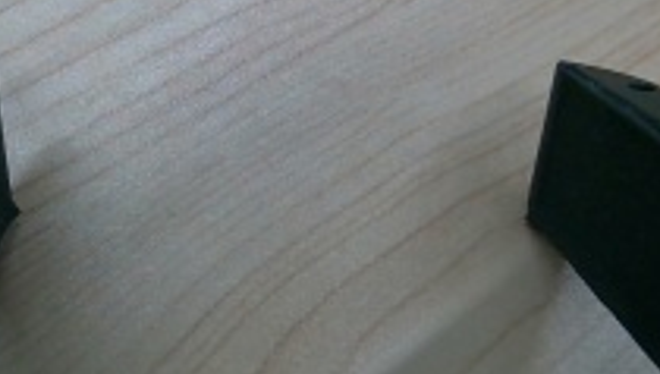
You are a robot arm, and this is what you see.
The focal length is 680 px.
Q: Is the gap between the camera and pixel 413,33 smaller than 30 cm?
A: yes
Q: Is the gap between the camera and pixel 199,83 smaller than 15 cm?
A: yes
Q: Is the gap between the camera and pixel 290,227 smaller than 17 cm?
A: yes
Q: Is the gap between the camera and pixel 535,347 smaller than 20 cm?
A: yes
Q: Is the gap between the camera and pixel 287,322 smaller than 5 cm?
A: no
